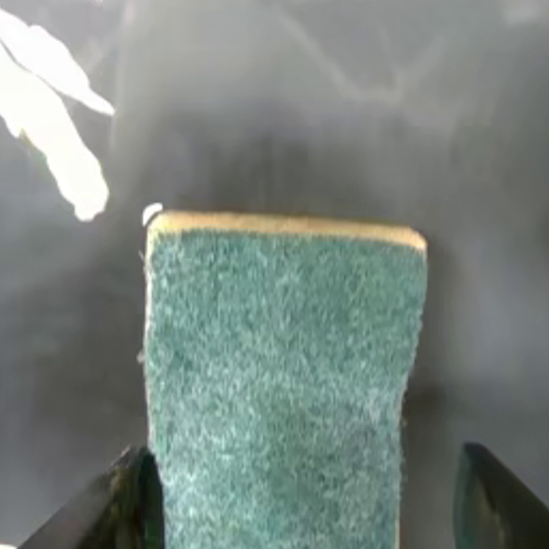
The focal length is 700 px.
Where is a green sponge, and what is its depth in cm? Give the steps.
Position in the image: (287, 297)
Opposite edges: (150, 416), (398, 422)
Apparent size = √((398 - 150)² + (422 - 416)²) = 248 px
Real size ≈ 4.9 cm
Distance from the camera = focal length · real size / apparent size = 700 · 4.9 / 248 = 13.8 cm
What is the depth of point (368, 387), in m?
0.136
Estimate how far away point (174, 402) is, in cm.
13.5
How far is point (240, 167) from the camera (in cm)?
15.8
